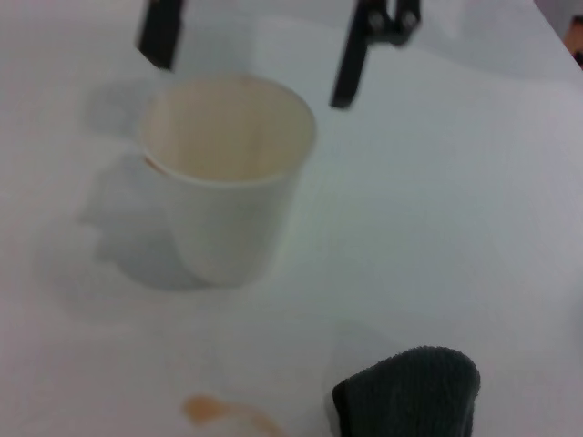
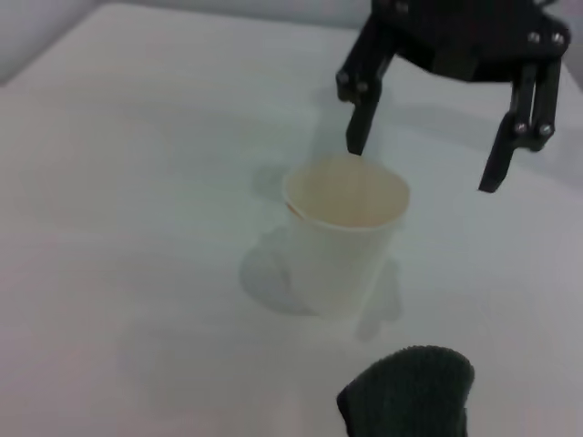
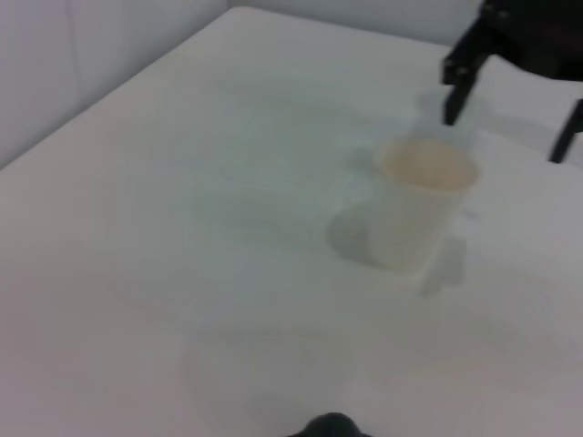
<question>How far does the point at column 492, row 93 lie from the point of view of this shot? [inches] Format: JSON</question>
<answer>{"value_in": 27.1}</answer>
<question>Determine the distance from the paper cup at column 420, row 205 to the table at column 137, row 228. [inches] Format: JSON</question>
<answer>{"value_in": 8.3}</answer>
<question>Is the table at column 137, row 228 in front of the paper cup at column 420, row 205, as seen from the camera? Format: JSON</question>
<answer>{"value": false}</answer>
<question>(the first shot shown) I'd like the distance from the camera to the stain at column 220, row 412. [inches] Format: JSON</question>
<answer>{"value_in": 9.0}</answer>
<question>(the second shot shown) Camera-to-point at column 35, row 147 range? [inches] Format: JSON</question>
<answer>{"value_in": 18.0}</answer>
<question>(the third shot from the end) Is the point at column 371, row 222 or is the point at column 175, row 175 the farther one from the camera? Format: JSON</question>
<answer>{"value": "point at column 371, row 222"}</answer>
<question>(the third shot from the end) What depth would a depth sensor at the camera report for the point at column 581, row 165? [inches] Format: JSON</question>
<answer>{"value_in": 13.7}</answer>
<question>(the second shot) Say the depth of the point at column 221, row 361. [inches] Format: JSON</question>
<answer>{"value_in": 12.3}</answer>
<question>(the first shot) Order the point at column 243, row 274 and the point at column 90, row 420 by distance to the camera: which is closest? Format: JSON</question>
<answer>{"value": "point at column 90, row 420"}</answer>
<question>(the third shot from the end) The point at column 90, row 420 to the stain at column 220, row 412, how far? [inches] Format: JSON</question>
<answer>{"value_in": 2.0}</answer>
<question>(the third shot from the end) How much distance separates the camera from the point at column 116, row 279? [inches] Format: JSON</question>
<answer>{"value_in": 10.5}</answer>
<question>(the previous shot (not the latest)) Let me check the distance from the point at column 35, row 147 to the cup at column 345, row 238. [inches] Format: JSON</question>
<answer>{"value_in": 11.6}</answer>
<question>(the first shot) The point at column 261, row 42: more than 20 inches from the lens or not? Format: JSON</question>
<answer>{"value": false}</answer>
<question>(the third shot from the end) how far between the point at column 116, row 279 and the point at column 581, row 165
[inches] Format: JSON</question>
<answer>{"value_in": 11.2}</answer>
